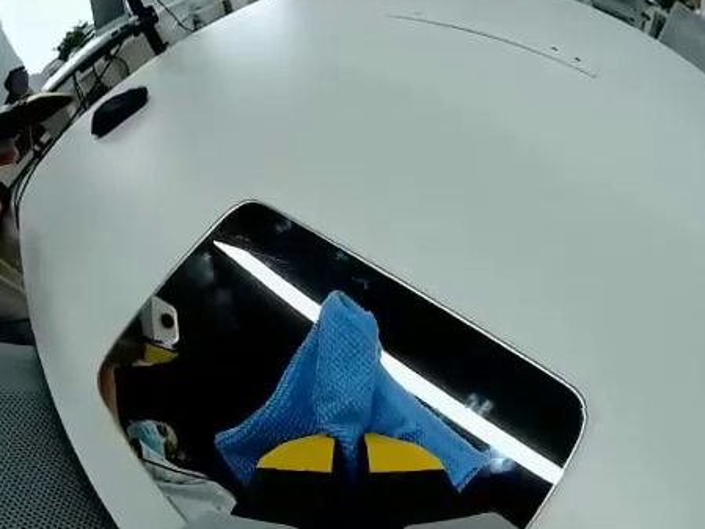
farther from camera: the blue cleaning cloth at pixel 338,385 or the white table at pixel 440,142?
the white table

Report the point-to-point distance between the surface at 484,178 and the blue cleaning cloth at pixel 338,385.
15.8 centimeters

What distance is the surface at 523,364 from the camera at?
12.8 centimeters

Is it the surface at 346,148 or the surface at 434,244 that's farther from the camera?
the surface at 346,148

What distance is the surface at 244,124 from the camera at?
26.4 centimeters

